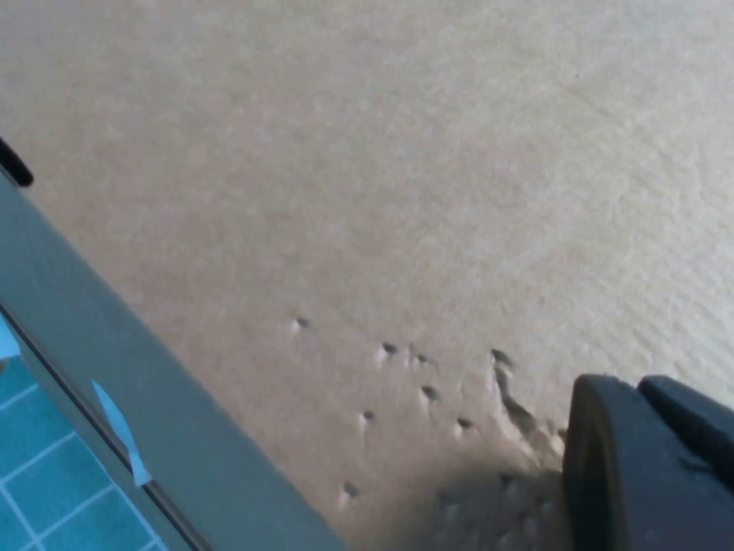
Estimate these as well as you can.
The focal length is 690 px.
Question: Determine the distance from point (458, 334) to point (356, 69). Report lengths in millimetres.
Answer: It's about 82 mm.

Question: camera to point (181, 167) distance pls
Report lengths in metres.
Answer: 0.161 m.

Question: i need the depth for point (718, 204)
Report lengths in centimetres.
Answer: Around 17.9 cm.

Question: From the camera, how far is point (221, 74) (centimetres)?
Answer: Close to 17.9 cm.

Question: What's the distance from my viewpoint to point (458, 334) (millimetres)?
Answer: Somewhere near 146 mm.

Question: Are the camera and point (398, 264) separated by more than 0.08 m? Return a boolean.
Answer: true

